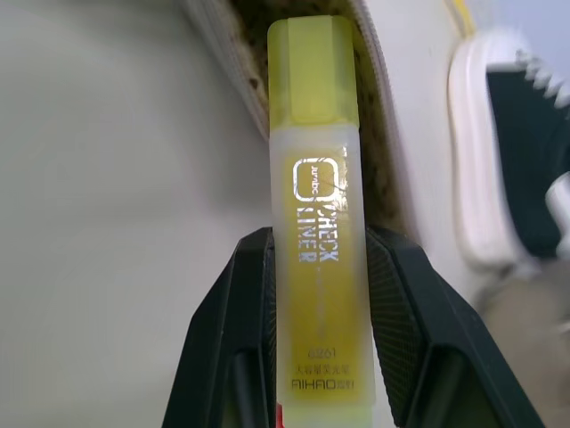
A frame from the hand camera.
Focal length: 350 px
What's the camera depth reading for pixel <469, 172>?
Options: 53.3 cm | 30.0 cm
30.0 cm

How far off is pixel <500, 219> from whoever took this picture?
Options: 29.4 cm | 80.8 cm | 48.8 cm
29.4 cm

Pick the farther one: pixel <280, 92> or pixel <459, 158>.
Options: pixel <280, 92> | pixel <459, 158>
pixel <459, 158>

